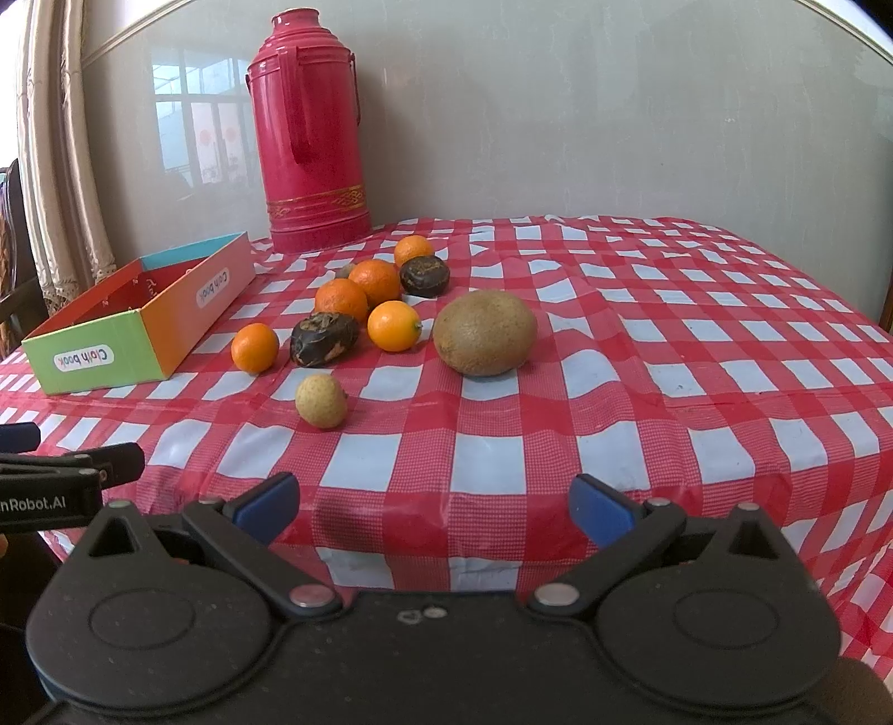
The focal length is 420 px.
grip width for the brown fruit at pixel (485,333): 2 inches
